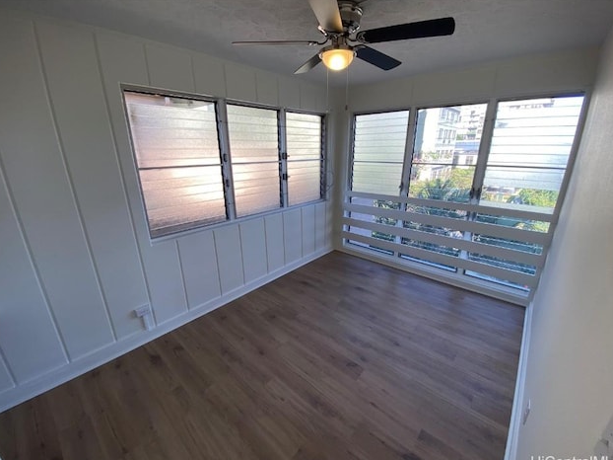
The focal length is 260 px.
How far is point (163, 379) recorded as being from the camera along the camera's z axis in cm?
193

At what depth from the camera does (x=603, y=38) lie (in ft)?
6.24

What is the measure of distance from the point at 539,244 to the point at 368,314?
6.03 feet

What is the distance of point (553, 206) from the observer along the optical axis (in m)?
2.49

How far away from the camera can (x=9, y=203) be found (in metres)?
1.56

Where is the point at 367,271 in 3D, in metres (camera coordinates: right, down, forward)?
(0.84, 0.58, 3.57)

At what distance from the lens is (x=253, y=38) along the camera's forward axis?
6.33 feet

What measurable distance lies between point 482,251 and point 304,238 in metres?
2.19

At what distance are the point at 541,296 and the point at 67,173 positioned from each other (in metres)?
3.75

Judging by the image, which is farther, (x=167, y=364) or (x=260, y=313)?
(x=260, y=313)

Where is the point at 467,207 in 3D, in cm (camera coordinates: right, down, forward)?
(182, -25, 291)

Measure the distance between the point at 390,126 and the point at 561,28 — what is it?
1774 mm

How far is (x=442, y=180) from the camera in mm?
3115

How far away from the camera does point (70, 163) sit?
1737 millimetres

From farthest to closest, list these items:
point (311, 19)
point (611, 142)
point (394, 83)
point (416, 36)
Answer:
point (394, 83)
point (311, 19)
point (416, 36)
point (611, 142)

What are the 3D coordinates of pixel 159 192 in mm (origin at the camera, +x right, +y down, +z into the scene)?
(-1283, -320, 2235)

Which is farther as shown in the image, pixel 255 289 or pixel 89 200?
pixel 255 289

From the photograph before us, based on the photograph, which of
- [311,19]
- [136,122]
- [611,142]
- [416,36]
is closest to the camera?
[611,142]

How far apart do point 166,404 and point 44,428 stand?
0.69m

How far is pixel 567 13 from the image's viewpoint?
156cm

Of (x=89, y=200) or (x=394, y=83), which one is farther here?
(x=394, y=83)

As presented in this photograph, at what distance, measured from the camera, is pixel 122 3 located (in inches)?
57.4

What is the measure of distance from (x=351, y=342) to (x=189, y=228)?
184 cm
